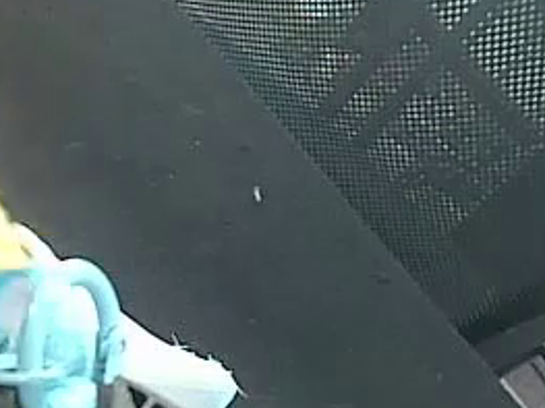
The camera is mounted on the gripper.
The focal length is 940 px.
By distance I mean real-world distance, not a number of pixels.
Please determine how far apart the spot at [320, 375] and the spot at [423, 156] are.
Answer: about 6.4 inches
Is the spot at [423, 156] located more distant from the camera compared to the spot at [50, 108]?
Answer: yes
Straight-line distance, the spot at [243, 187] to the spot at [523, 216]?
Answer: about 6.1 inches
